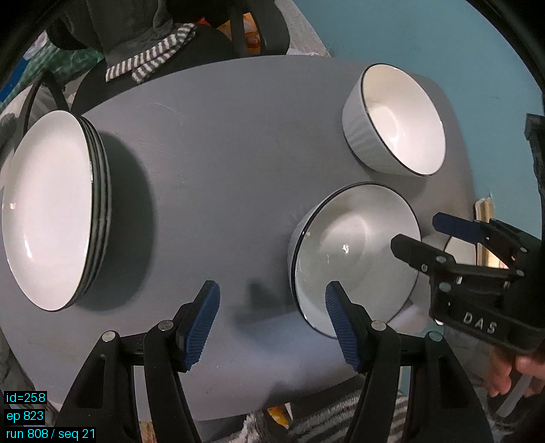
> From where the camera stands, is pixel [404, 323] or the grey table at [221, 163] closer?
The grey table at [221, 163] is closest.
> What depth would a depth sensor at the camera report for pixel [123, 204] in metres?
Around 0.149 meters.
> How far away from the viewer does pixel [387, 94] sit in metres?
Close to 0.159 meters.
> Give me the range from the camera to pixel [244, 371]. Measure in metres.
Depth: 0.179 meters.
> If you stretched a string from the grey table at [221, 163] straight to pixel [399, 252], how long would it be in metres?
Estimated: 0.159 meters.
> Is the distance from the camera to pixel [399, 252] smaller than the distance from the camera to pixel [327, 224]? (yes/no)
yes
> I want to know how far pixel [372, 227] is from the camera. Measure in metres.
Its depth is about 0.178 meters.
